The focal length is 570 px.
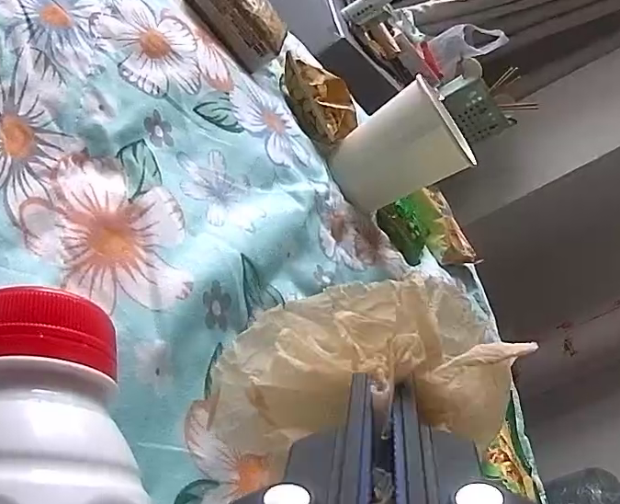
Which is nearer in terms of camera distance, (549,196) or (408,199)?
(408,199)

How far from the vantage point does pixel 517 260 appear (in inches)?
67.98

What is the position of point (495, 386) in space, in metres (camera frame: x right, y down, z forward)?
(0.044, 0.032, 0.127)

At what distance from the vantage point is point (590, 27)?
4.436 ft

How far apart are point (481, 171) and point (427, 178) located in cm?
118.9

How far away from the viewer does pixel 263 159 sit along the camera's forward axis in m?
0.291

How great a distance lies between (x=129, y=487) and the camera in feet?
0.351

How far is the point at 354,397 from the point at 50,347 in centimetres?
6.4

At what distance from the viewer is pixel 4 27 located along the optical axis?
0.588ft

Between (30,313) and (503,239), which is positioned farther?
(503,239)

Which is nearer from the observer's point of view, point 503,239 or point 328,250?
point 328,250

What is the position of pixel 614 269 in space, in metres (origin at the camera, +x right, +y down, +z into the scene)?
(1.044, 0.063, 1.742)

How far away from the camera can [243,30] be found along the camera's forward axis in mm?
328

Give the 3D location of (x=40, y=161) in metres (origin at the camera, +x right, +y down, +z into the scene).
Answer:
(-0.094, -0.031, 0.179)

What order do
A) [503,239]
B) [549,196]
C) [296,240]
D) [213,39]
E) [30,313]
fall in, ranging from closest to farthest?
[30,313] → [296,240] → [213,39] → [549,196] → [503,239]

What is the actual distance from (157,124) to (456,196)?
1355mm

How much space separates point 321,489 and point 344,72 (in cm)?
103.6

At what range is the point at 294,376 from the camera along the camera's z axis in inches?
4.77

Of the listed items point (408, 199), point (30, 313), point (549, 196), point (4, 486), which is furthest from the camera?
point (549, 196)

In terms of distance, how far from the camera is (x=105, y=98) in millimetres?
216

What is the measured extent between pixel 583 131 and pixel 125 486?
4.874 ft

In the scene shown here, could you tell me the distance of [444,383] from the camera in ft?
0.396

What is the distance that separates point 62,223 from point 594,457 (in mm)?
1864
